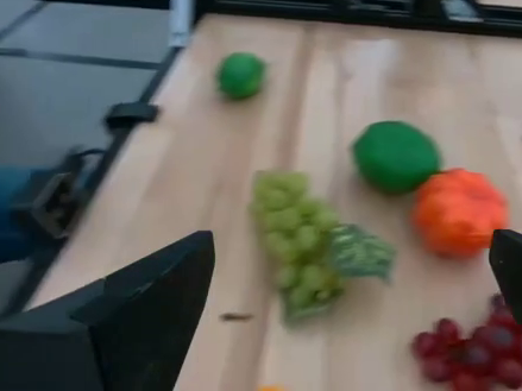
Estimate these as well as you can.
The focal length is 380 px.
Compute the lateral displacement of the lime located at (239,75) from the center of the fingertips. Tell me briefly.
For the lime located at (239,75): 3.9 inches left.
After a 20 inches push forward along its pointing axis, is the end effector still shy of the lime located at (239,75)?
No
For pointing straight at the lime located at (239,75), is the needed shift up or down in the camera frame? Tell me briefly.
Direction: up.
